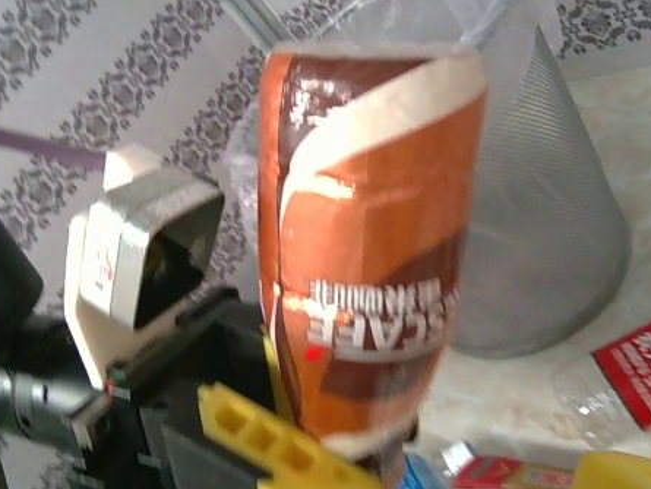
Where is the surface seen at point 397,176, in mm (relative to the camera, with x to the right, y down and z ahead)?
(16, -15, 133)

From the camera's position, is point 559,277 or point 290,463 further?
point 559,277

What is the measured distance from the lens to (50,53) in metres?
0.73

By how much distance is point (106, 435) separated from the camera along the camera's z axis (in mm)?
183

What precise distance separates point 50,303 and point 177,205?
0.66m

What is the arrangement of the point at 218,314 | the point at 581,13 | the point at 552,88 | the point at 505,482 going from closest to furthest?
the point at 218,314
the point at 505,482
the point at 552,88
the point at 581,13

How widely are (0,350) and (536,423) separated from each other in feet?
1.34

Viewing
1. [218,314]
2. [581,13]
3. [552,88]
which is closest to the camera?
[218,314]

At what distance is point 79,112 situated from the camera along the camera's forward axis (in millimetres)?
759

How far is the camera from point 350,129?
130 mm

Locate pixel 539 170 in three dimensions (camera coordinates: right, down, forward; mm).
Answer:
(146, -50, 407)

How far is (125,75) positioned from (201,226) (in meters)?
0.69

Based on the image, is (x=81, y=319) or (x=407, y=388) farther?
(x=81, y=319)

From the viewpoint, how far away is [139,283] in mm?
169

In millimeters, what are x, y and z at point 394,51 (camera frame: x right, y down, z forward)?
(15, -44, 133)

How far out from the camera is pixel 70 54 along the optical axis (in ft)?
2.46

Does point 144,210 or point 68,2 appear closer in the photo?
point 144,210

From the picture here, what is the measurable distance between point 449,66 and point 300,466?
0.12m

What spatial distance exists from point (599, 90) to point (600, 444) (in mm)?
436

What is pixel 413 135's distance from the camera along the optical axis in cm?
13.0

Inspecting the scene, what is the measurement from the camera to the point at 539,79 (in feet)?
1.29

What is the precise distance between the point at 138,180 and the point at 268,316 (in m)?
0.06

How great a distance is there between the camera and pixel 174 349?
0.20 m
